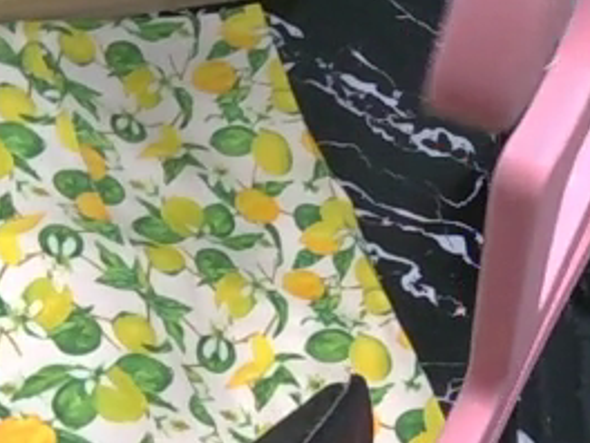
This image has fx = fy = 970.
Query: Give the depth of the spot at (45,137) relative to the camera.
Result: Close to 496 mm.
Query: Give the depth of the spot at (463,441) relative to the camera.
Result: Close to 152 mm.
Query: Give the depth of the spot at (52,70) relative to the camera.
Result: Close to 519 mm.
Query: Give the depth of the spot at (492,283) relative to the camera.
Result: Close to 133 mm.
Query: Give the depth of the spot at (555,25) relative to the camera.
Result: Close to 71 mm.
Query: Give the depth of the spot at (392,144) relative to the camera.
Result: Close to 588 mm.
